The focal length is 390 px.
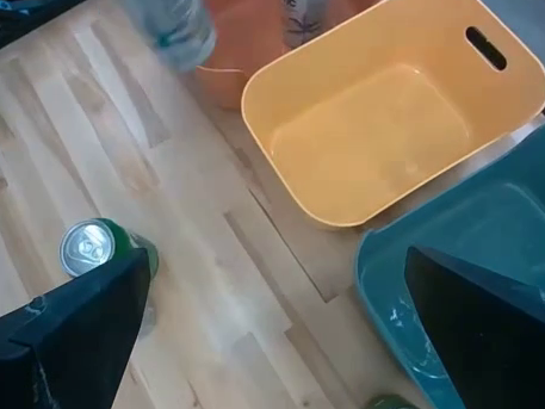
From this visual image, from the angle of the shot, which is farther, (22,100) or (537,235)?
(22,100)

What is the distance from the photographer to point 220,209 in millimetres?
478

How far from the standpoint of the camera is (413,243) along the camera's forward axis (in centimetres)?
45.1

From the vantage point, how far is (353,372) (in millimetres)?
422

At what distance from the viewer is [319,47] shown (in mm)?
408

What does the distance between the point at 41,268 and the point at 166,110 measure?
258 mm

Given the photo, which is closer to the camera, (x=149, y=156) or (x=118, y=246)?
(x=118, y=246)

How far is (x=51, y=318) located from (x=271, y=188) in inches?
16.62

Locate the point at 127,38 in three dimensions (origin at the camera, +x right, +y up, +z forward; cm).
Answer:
(-21.4, 24.3, 55.5)

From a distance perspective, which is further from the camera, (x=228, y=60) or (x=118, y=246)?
(x=228, y=60)

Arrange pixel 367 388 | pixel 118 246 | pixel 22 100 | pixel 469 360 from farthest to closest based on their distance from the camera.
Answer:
1. pixel 22 100
2. pixel 367 388
3. pixel 118 246
4. pixel 469 360

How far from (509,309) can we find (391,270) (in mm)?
385

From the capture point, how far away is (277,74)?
1.339 ft

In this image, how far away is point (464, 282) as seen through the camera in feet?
0.281

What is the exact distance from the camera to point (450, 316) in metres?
0.091

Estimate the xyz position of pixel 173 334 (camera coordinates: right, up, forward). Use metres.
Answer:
(-0.114, -0.149, 0.439)

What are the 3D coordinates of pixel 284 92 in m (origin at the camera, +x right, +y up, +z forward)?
(0.013, 0.127, 0.441)

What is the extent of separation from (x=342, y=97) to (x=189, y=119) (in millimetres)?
204

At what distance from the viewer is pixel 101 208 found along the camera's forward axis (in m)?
0.484

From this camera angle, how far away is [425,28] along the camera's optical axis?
457mm

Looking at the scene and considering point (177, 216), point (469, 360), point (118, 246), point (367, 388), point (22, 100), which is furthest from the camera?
point (22, 100)

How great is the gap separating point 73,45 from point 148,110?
169 millimetres

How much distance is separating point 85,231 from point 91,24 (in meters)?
0.378
